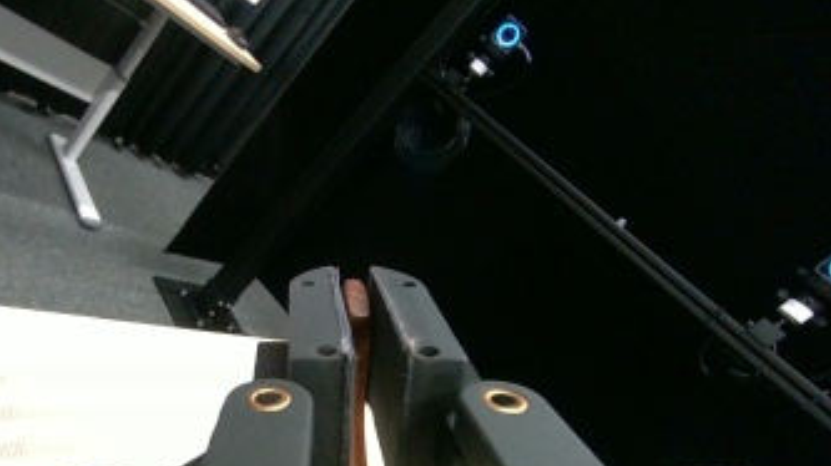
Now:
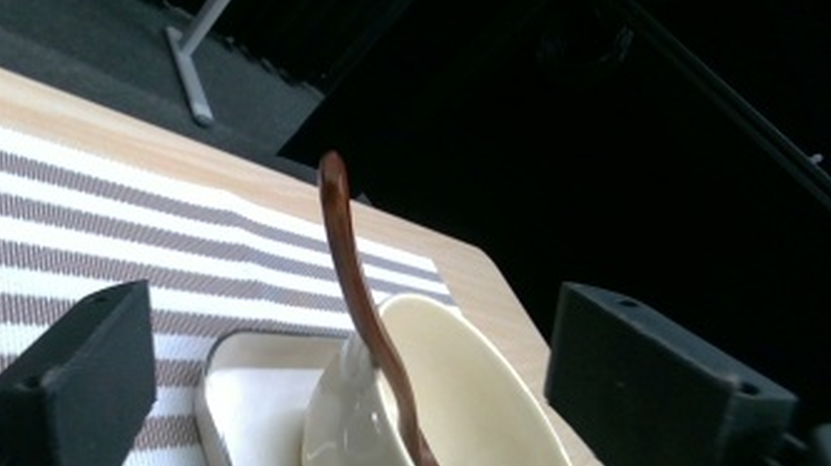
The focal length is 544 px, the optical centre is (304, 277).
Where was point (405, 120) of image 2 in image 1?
[285, 209]
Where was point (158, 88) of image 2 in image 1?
[42, 195]
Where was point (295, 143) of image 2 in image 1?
[182, 239]
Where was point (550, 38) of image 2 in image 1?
[403, 129]
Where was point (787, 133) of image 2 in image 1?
[598, 201]
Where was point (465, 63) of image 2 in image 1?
[332, 155]
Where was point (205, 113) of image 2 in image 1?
[92, 215]
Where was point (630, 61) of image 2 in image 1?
[470, 145]
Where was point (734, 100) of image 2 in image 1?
[553, 177]
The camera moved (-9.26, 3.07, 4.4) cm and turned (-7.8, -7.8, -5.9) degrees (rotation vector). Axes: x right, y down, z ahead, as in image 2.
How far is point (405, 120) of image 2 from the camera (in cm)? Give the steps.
Match in image 1: (285, 209)
Lens distortion: small
With the camera's turn undone = (285, 209) rotated by (7.8, 7.8, 5.9) degrees = (371, 134)
Parallax in x = 371 - 405 = -34 px
Pixels from centre = 371 - 304 = 67 px
Depth = (focal length · move right - pixels from centre · move ahead) / parallax = (544 · (-9.26) - 67 · 4.4) / (-34) = (-5037.44 - 294.8) / (-34) = -5332.24 / (-34) = 156.8 cm
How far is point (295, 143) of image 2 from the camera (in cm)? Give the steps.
Match in image 1: (182, 239)
Lens distortion: small
With the camera's turn undone = (182, 239) rotated by (7.8, 7.8, 5.9) degrees = (265, 156)
Parallax in x = 265 - 295 = -30 px
Pixels from centre = 265 - 304 = -39 px
Depth = (focal length · move right - pixels from centre · move ahead) / parallax = (544 · (-9.26) - (-39) · 4.4) / (-30) = (-5037.44 - (-171.6)) / (-30) = -4865.84 / (-30) = 162.2 cm
